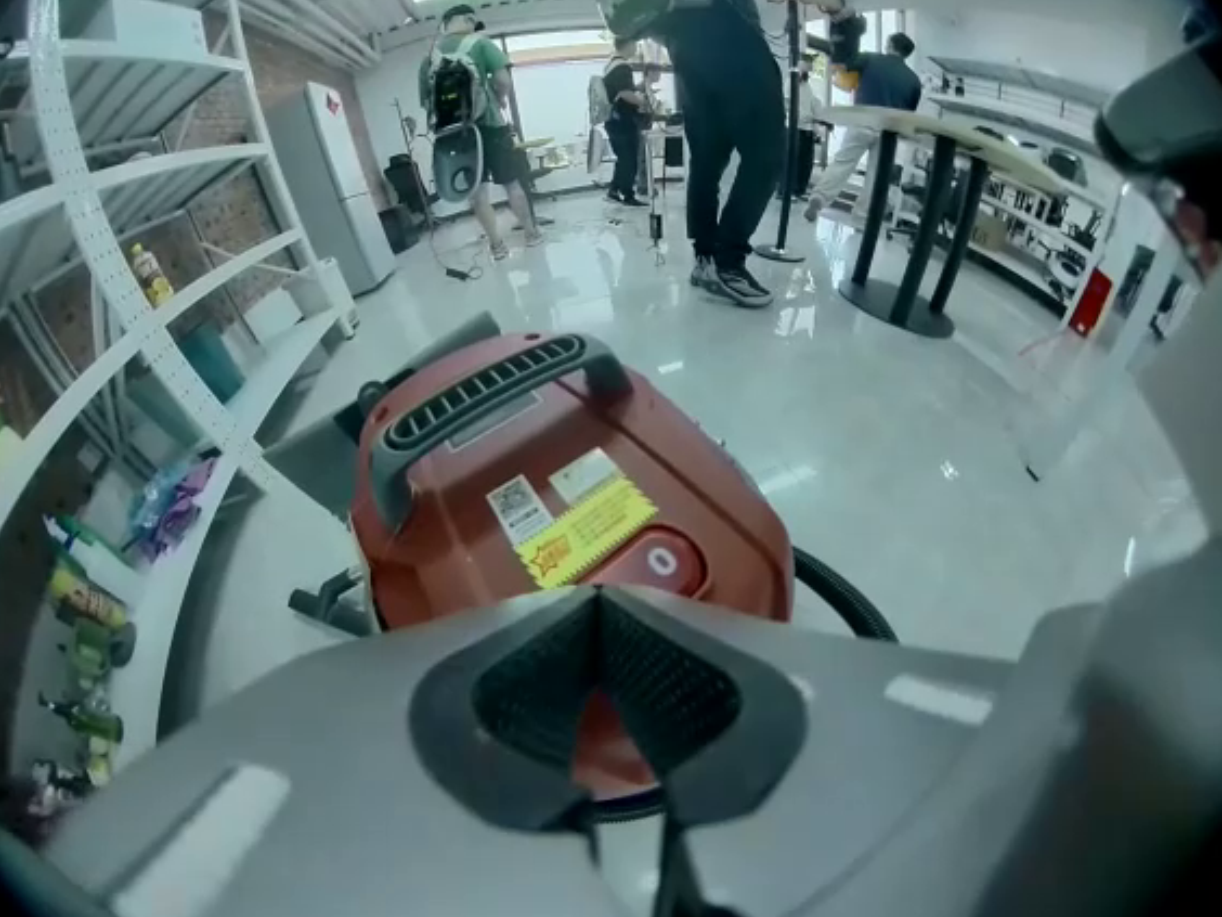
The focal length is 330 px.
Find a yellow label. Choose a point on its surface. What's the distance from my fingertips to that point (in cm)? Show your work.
Where the fingertips would meet: pixel (627, 585), depth ≈ 11.0 cm
Yellow label: pixel (586, 532), depth ≈ 13.6 cm
Forward = object depth − fingertip depth = 13.6 − 11.0 = 2.6 cm
Right of the fingertips ≈ -1.6 cm
Down from the fingertips ≈ -1.2 cm
Total distance = √(forward² + right² + down²) = √(2.6² + (-1.6)² + (-1.2)²) = 3.3 cm
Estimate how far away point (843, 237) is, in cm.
191.4
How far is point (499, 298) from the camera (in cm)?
144.9
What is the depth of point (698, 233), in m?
1.200
